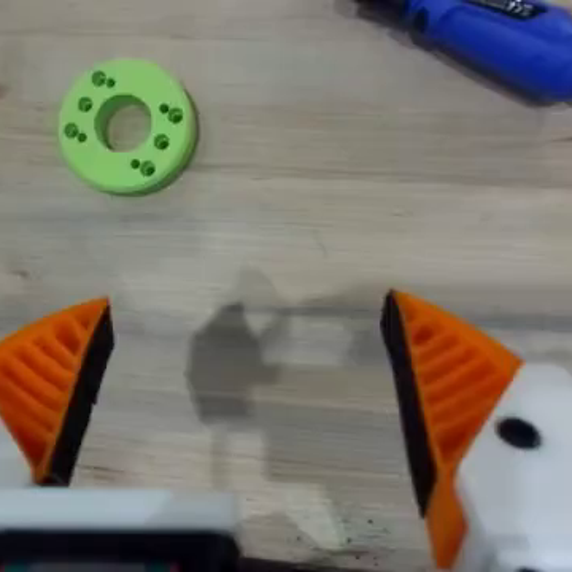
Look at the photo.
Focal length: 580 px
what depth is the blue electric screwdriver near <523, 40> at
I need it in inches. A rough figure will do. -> About 13 inches.
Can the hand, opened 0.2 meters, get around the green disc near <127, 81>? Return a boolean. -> True
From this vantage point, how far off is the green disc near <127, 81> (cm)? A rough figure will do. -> About 38 centimeters.
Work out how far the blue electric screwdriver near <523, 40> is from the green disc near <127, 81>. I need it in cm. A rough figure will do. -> About 24 centimeters.
